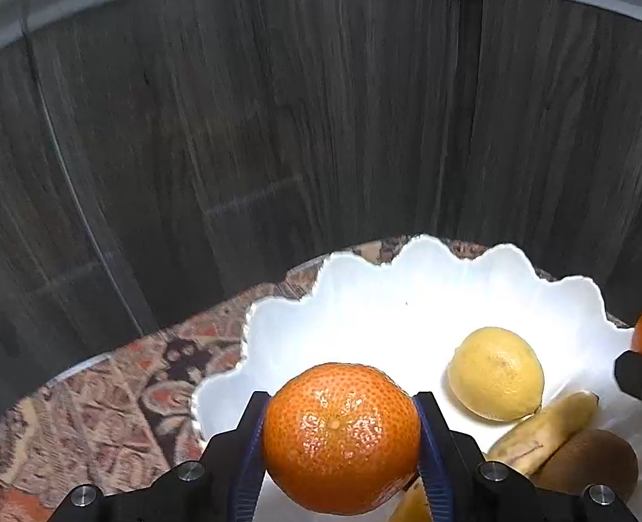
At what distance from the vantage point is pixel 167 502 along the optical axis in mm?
58

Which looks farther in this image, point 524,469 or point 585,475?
point 524,469

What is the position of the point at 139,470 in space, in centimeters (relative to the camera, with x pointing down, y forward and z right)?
(13.2, 19.6, -12.1)

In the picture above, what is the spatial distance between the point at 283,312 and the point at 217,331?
0.093 meters

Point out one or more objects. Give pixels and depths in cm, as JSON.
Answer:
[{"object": "patterned cloth", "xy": [103, 416], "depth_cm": 22.7}, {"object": "kiwi", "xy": [590, 462], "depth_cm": 13.1}, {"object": "banana", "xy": [541, 434], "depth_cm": 16.9}, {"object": "white scalloped bowl", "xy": [346, 294], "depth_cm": 24.0}, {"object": "lemon", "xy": [496, 373], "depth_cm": 18.2}]

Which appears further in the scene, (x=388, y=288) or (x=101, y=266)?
(x=101, y=266)

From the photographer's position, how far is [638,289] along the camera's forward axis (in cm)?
28.7

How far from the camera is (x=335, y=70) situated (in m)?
0.346

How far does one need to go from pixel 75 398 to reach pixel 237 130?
272 millimetres

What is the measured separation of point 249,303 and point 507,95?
0.357m

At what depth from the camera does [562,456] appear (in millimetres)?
145

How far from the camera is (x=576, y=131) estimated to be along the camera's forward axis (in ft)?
0.988

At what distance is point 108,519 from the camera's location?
0.057 metres

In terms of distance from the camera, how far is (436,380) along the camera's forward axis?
0.232 m

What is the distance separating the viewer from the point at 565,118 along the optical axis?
30.7 cm

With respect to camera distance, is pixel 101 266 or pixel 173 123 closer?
pixel 173 123

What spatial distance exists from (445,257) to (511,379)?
3.93 inches

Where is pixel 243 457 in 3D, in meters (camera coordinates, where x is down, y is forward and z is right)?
(0.045, 0.078, -0.019)
